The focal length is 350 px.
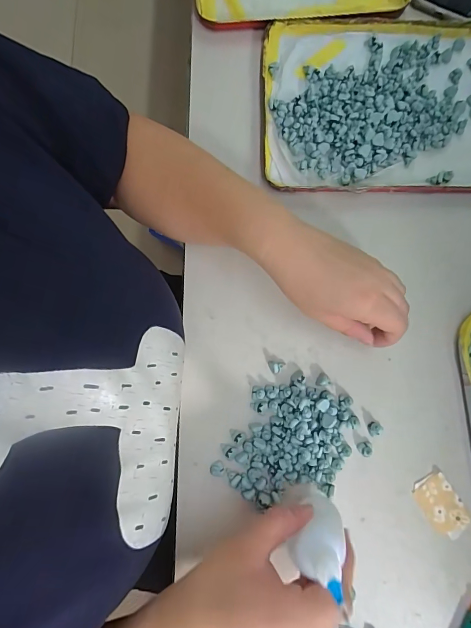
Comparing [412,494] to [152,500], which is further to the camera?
[412,494]

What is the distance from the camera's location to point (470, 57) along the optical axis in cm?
37.1

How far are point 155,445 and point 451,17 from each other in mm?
537

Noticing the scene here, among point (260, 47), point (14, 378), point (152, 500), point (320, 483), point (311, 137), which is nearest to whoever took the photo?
point (14, 378)

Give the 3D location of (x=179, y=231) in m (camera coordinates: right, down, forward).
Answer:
(-0.049, -0.074, 0.319)

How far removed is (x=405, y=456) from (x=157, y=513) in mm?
212

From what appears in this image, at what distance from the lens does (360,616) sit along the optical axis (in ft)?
0.947

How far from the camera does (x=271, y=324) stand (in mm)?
326

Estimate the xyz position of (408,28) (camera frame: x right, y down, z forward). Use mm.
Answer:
(197, -323, 383)

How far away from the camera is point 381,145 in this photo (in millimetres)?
346

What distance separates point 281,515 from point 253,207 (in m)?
0.230

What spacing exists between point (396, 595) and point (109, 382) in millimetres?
292

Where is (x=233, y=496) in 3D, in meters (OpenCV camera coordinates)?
(0.000, 0.155, 0.304)

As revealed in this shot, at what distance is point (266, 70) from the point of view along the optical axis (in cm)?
37.5

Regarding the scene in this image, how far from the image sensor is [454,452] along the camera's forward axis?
30.2 cm

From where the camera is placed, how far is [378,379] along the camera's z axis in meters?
0.321

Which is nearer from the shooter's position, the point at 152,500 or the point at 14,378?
the point at 14,378

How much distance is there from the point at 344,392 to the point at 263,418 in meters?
0.077

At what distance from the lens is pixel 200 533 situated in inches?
11.93

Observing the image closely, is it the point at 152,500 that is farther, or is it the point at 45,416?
the point at 152,500

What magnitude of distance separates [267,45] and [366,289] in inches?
12.12

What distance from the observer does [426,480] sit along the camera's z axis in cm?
30.2

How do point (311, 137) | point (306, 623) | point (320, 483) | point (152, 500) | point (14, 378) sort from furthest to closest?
point (311, 137) > point (320, 483) > point (152, 500) > point (306, 623) > point (14, 378)
